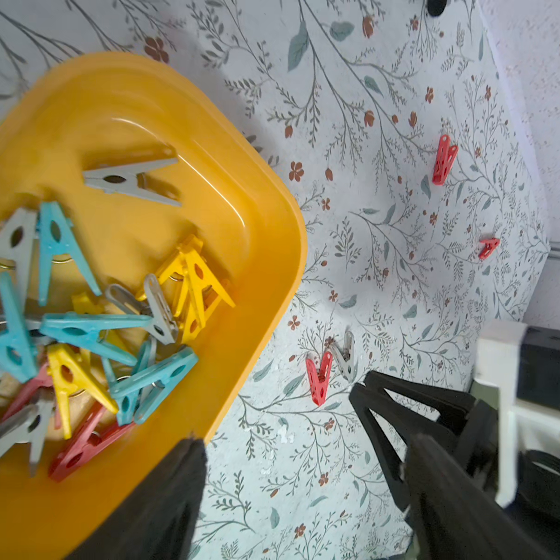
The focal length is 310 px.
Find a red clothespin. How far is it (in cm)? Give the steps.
Pixel: (445, 158)
Edge pixels: (440, 184), (450, 139)
Size in the image = √((450 - 440)² + (184 - 139)²) = 46 px
Physical size ≈ 5.7 cm
Depth = focal length · physical size / size in the image = 310 · 5.7 / 46 = 38.4 cm
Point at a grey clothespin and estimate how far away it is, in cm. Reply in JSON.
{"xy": [122, 179], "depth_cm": 19.3}
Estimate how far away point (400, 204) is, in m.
0.383
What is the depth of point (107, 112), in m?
0.184
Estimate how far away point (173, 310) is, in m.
0.230
